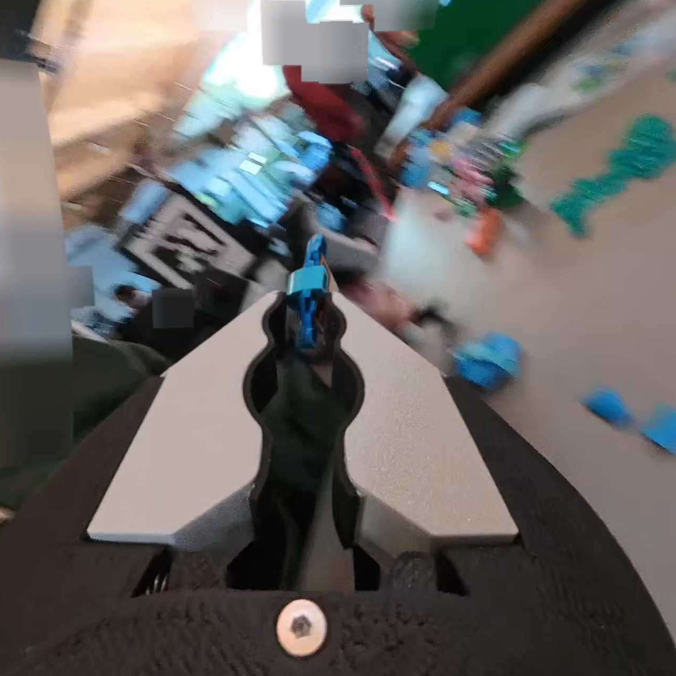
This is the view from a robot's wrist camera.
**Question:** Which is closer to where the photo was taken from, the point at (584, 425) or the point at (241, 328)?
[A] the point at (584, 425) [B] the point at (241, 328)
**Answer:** [B]

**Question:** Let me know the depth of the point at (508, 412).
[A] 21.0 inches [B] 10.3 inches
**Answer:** [B]

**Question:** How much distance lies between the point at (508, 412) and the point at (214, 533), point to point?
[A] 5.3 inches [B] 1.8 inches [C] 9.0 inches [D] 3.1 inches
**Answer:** [C]

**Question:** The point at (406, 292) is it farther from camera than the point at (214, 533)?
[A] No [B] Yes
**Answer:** [B]

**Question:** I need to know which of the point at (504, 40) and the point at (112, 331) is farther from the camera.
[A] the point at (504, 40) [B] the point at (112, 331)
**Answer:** [B]

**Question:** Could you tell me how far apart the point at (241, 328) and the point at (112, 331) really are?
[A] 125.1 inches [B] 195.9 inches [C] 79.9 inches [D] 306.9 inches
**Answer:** [C]

